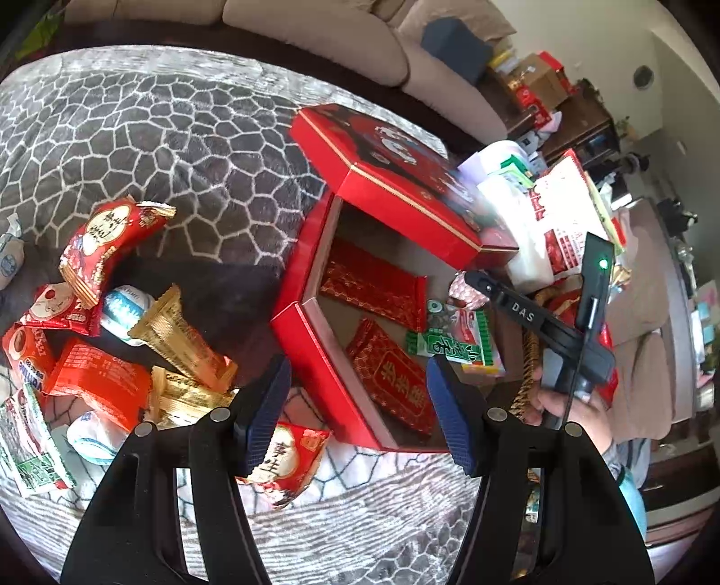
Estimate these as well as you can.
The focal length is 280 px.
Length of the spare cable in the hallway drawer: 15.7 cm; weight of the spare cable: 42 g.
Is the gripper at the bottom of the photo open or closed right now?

It's open.

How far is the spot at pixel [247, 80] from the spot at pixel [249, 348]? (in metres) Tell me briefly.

~0.326 meters

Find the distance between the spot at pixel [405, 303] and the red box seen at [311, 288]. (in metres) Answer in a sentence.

I get 0.123 meters.

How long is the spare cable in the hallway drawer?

The spare cable is 15.7 cm long.

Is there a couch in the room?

Yes, there is.

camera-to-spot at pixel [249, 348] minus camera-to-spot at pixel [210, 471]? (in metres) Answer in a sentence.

My estimate is 0.133 meters.

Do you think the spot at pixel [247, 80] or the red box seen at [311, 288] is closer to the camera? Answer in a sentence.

The red box seen at [311, 288] is closer to the camera.

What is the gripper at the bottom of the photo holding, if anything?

It isn't holding anything; there is nothing gripped between its fingers.

